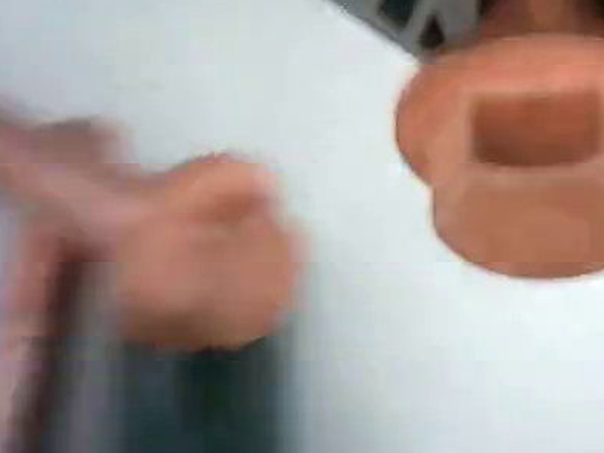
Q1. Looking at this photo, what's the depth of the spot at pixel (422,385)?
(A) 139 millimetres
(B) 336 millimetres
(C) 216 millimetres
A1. C

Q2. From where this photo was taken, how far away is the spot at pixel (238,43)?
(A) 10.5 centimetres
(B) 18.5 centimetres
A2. B

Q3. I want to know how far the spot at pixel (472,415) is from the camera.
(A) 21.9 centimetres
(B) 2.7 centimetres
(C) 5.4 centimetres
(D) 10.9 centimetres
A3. A

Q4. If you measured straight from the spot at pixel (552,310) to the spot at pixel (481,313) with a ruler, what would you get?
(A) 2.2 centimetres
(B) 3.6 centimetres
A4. A

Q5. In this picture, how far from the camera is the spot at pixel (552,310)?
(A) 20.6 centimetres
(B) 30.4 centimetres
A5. A

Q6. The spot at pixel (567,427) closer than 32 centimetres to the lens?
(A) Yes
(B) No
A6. A

